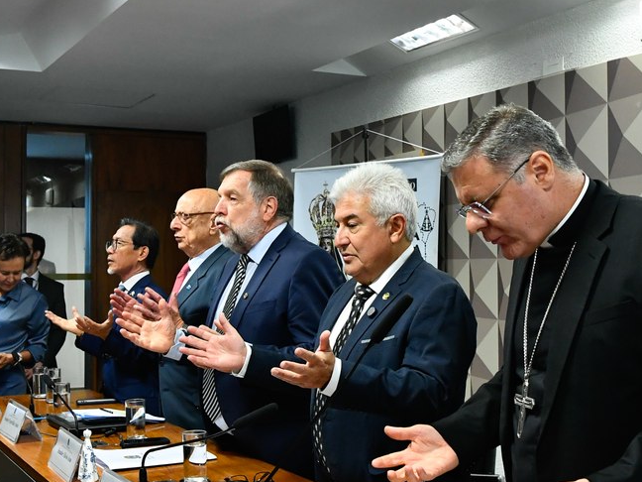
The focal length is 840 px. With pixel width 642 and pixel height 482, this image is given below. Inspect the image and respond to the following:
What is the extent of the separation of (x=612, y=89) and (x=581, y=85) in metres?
0.19

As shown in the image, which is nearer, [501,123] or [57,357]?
[501,123]

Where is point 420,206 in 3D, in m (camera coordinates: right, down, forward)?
(0.55, -0.19, 4.64)

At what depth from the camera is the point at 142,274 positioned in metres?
4.24

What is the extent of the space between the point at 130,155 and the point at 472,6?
4.35 m

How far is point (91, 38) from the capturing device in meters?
4.58

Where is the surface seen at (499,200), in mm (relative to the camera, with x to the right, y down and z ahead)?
(339, -76, 1582)

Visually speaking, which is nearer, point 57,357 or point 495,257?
point 495,257

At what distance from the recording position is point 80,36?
4.60 metres

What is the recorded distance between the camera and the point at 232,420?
2677mm

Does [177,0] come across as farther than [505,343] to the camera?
Yes

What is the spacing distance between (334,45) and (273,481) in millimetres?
2992

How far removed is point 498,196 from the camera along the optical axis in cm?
158

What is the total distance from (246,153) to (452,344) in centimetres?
513

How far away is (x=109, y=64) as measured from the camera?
5.21m

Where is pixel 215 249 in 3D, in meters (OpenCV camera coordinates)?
(-0.47, 0.04, 3.74)

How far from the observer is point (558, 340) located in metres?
1.51

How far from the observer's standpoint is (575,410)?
148 centimetres

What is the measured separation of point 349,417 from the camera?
2.17 metres

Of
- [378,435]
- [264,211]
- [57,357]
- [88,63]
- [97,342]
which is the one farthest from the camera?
[57,357]

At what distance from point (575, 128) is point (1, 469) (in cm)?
276

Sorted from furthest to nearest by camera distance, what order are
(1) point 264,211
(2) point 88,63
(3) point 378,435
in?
(2) point 88,63 → (1) point 264,211 → (3) point 378,435

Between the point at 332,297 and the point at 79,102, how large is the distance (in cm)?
452
